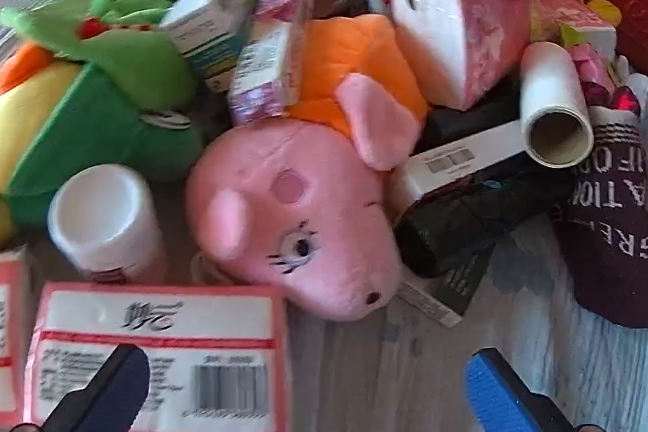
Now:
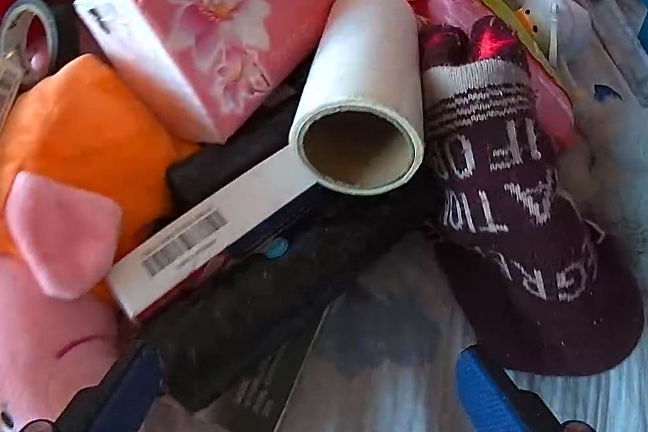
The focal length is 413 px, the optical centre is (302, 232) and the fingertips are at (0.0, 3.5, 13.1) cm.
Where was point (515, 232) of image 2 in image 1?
[625, 208]
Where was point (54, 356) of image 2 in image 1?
[363, 205]
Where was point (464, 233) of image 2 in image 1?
[591, 208]
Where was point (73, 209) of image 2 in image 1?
[394, 111]
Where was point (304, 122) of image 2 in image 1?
[540, 112]
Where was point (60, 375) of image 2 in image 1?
[366, 219]
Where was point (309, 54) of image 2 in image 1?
[511, 73]
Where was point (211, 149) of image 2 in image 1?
[452, 112]
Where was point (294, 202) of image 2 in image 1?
[509, 159]
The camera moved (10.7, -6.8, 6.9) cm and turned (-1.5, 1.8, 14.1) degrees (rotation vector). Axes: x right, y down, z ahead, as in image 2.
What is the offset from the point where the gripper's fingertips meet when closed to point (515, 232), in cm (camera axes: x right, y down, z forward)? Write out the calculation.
Match in image 1: (625, 208)
Lens distortion: too large to triangulate
Depth by eye ≈ 13.5 cm
Right of the camera ≈ 7.7 cm
Down from the camera ≈ 0.0 cm
From the fingertips = (right, down, depth) - fingertips = (7.7, 0.0, 13.5) - (0.0, 3.5, 13.1) = (7.7, -3.5, 0.4) cm
If I closed now, would that point be between the fingertips? no
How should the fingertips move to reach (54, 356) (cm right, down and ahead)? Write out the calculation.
Match in image 1: (363, 205)
Lens distortion: too large to triangulate
Depth by eye ≈ 12.3 cm
Right of the camera ≈ -8.8 cm
Down from the camera ≈ 4.4 cm
From the fingertips = (right, down, depth) - fingertips = (-8.8, 4.4, 12.3) - (0.0, 3.5, 13.1) = (-8.8, 0.9, -0.8) cm
If I closed now, would that point be between the fingertips? no
